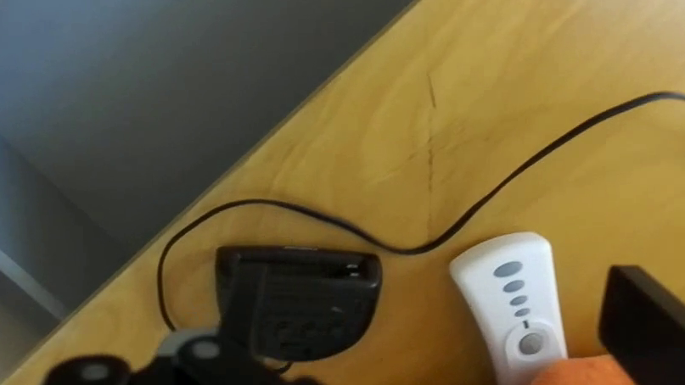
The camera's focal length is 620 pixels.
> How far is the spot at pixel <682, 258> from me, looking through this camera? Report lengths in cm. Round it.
approx. 43 cm
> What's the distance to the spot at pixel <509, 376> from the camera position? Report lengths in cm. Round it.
approx. 39 cm
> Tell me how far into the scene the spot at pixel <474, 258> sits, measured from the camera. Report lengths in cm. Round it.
approx. 38 cm
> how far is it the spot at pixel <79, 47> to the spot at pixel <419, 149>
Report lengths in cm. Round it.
approx. 35 cm
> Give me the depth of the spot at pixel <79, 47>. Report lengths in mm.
approx. 556 mm
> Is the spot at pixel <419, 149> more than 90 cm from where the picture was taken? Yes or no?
no
